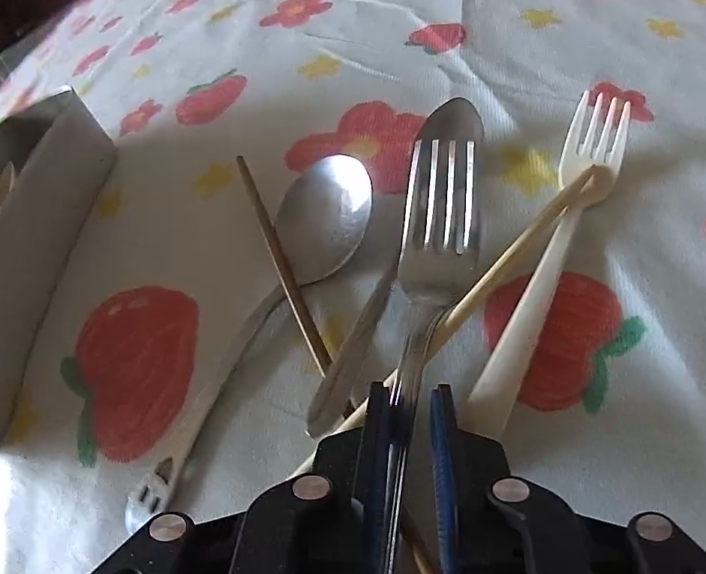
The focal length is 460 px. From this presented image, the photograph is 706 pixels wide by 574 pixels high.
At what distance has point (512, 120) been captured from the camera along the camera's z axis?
0.622 ft

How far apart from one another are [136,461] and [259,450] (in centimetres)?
5.5

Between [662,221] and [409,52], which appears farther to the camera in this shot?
[409,52]

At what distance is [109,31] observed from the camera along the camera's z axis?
0.434m

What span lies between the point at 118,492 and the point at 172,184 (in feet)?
0.503

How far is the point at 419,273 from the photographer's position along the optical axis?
15.2cm

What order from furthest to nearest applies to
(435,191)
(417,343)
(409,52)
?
1. (409,52)
2. (435,191)
3. (417,343)

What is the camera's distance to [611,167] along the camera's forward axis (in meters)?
0.156

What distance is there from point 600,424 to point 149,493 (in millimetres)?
156

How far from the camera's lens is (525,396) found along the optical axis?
0.131 m

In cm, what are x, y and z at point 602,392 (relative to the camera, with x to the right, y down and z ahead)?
(7.6, 3.3, 12.5)

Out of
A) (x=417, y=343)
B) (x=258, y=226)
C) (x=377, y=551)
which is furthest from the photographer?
(x=258, y=226)

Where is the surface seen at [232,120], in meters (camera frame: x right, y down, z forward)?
(-0.069, -0.093, 0.243)

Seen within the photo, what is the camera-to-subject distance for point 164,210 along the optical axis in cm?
21.9

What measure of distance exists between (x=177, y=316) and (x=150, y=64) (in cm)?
26.1

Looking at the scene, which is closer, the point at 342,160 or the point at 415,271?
the point at 415,271

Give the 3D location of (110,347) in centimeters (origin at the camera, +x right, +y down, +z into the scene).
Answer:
(-10.9, 2.7, 18.6)

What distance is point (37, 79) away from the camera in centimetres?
44.8

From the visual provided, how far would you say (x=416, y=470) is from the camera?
5.10 inches

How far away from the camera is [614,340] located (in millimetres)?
131

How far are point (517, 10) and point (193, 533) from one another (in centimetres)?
30.3

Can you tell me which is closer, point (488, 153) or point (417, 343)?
point (417, 343)

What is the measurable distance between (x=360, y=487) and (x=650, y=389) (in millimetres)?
99
